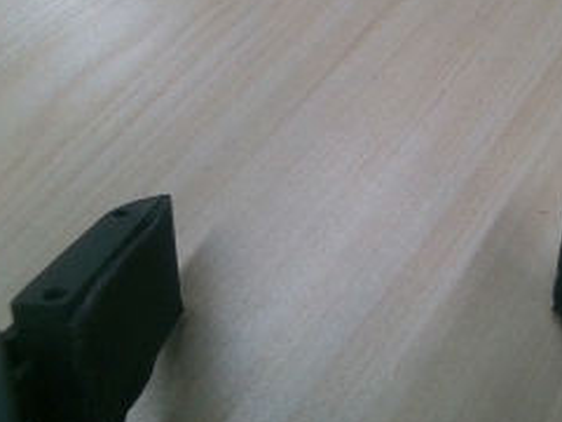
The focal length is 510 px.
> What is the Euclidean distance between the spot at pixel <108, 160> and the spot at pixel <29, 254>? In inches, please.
1.1 in
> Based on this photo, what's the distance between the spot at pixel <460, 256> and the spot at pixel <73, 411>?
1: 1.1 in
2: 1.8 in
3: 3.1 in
3: 3.1 in
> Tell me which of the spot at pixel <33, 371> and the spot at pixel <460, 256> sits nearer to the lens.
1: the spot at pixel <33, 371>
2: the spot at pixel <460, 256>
1: the spot at pixel <33, 371>
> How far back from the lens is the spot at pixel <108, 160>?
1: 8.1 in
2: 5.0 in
2: 5.0 in
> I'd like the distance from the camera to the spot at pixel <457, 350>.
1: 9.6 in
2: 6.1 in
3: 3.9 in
3: 3.9 in
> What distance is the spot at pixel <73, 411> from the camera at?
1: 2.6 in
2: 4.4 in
1: 2.6 in
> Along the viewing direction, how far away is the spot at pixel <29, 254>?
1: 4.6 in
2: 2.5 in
1: 4.6 in
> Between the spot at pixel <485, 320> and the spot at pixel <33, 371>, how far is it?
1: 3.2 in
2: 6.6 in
1: 3.2 in
